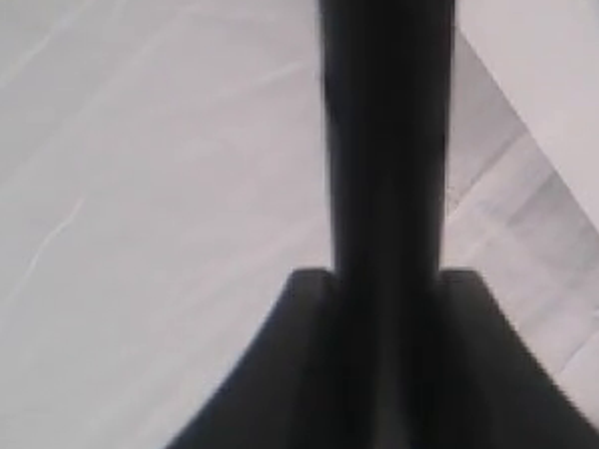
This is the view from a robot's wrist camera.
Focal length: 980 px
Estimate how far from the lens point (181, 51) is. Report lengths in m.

Approx. 0.574 m

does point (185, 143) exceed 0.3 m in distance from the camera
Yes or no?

Yes

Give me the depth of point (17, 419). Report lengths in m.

Approx. 0.685 m

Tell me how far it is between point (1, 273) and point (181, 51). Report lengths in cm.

Approx. 17.1 cm

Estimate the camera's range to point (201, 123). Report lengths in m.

Approx. 0.608 m

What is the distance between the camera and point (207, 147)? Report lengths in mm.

Approx. 620 mm

